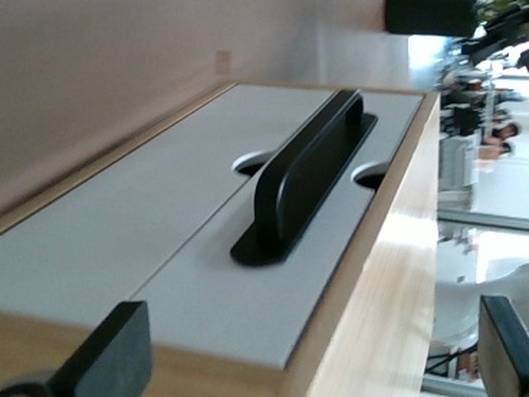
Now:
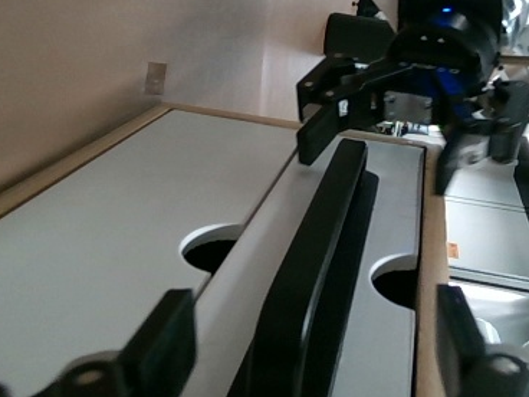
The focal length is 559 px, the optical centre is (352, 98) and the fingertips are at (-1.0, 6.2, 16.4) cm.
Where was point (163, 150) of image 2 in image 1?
[228, 111]
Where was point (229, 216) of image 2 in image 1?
[269, 146]
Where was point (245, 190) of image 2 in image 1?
[282, 131]
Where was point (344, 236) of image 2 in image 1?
[333, 148]
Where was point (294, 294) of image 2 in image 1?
[280, 169]
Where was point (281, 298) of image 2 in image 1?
[272, 171]
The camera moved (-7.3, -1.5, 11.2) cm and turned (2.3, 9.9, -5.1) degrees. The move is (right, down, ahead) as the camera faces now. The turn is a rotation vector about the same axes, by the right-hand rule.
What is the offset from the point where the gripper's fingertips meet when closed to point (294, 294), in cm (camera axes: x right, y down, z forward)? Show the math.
Match in image 1: (280, 169)
Lens distortion: small
Corrected for the turn = (280, 169) rotated by (-2.3, -9.9, 5.1) degrees = (170, 184)
Shift in x = 170 - 294 = -124 px
Pixels from centre = 170 - 352 = -182 px
Depth = (focal length × move right - pixels from centre × move ahead) / shift = (559 × (-7.3) - (-182) × 11.2) / (-124) = (-4080.7 - (-2038.4)) / (-124) = -2042.3 / (-124) = 16.5 cm
Right of the camera = (x - centre x) × depth / focal length = (294 - 352) × 16.5 / 559 = -1.7 cm
Down from the camera = (y - centre y) × depth / focal length = (294 - 98) × 16.5 / 559 = 5.8 cm
From the fingertips = (right, down, depth) - fingertips = (-1.7, 5.8, 16.5) - (-1.0, 6.2, 16.4) = (-0.7, -0.4, 0.1) cm
If I closed now, would that point be between the fingertips? yes
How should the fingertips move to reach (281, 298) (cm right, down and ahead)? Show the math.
Match in image 1: (272, 171)
Lens distortion: small
Corrected for the turn = (272, 171) rotated by (-2.3, -9.9, 5.1) degrees = (162, 185)
Shift in x = 162 - 281 = -119 px
Pixels from centre = 162 - 352 = -190 px
Depth = (focal length × move right - pixels from centre × move ahead) / shift = (559 × (-7.3) - (-190) × 11.2) / (-119) = (-4080.7 - (-2128)) / (-119) = -1952.7 / (-119) = 16.4 cm
Right of the camera = (x - centre x) × depth / focal length = (281 - 352) × 16.4 / 559 = -2.1 cm
Down from the camera = (y - centre y) × depth / focal length = (298 - 98) × 16.4 / 559 = 5.9 cm
From the fingertips = (right, down, depth) - fingertips = (-2.1, 5.9, 16.4) - (-1.0, 6.2, 16.4) = (-1.1, -0.3, 0.0) cm
If I closed now, would that point be between the fingertips? yes
